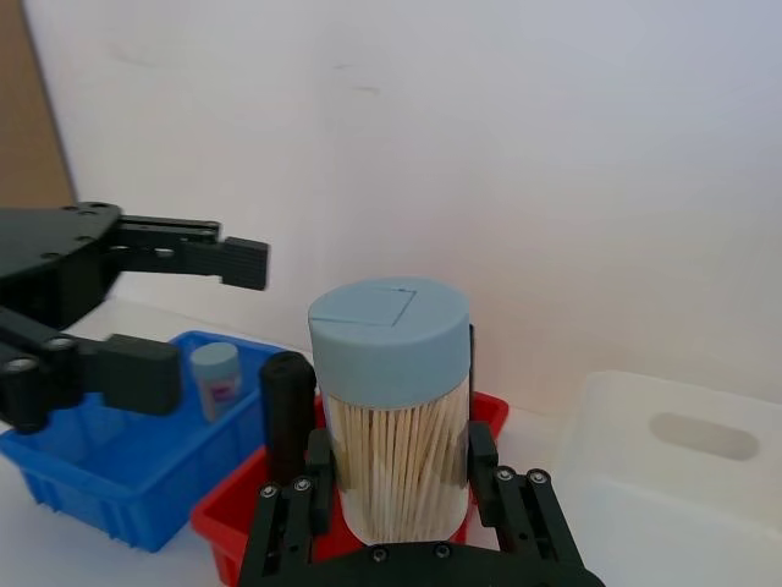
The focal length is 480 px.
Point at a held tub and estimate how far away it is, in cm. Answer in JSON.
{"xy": [391, 416], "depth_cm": 12.5}
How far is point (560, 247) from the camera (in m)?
0.474
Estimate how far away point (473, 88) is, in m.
0.458
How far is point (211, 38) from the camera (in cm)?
57.3
